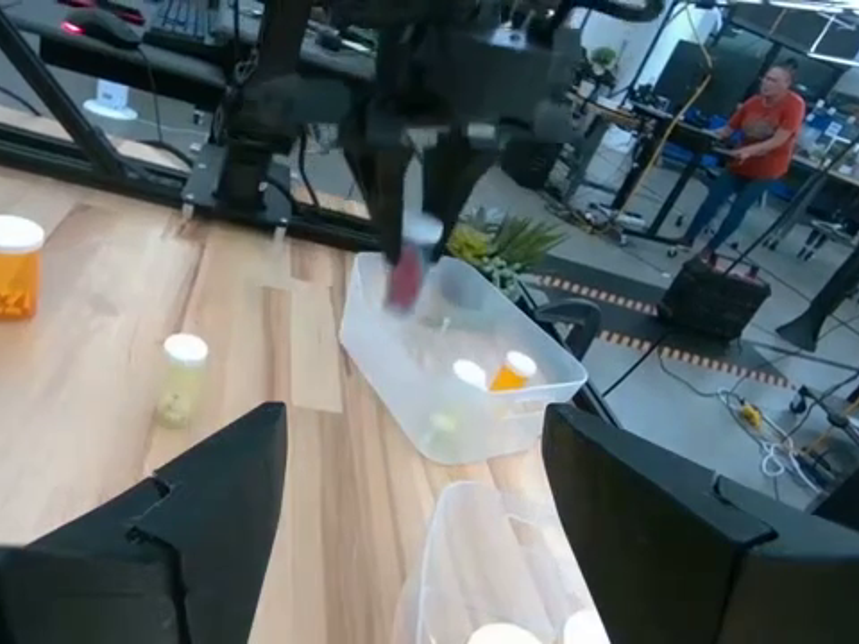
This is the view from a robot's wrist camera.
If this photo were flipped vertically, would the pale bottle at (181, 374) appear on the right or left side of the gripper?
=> left
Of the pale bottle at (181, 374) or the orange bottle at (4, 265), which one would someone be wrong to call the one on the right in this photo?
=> the orange bottle
